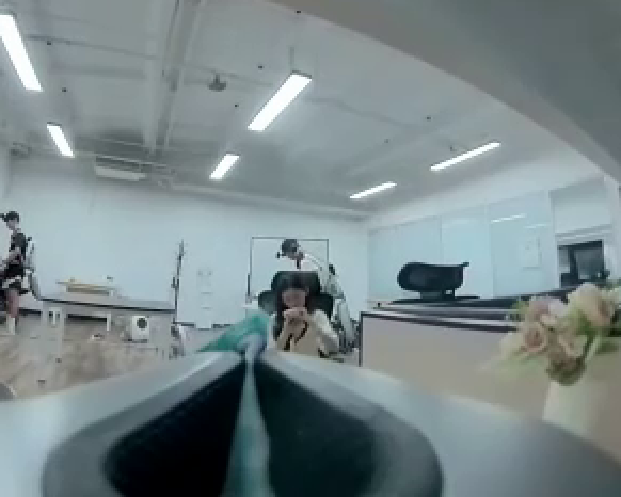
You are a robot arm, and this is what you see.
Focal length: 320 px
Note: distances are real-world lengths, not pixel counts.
The distance from point (338, 178) to point (154, 58) is 4.32 metres.
Point (154, 58) has a depth from the camera of 2.78 metres.
Between point (329, 73) and point (90, 148), the greater distance from the camera belongs to point (90, 148).
The camera is separated from point (404, 118) by 4.57 metres.
The depth of point (265, 22) is 2.71 metres.
Looking through the camera, point (146, 71) is about 3.10 metres away.
